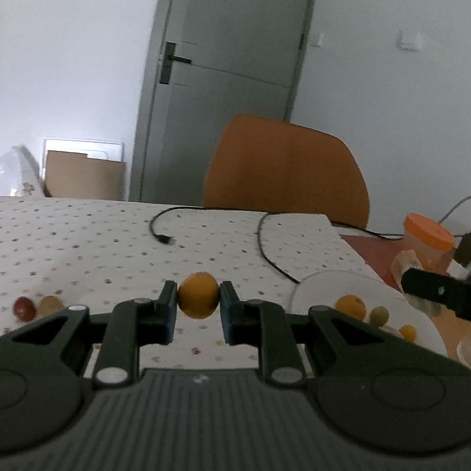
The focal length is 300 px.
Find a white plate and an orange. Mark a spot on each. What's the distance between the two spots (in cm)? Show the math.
White plate: at (324, 287), depth ≈ 33.2 cm
Orange: at (197, 296), depth ≈ 14.4 cm
Gap across the image ≈ 15.6 cm
Depth gap = 33.2 - 14.4 = 18.8 cm
Straight-line distance = sqrt(gap across the image^2 + depth gap^2) = sqrt(15.6^2 + 18.8^2) = 24.4 cm
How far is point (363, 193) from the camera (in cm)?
75.0
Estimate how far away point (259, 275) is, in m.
0.39
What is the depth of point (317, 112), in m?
1.45
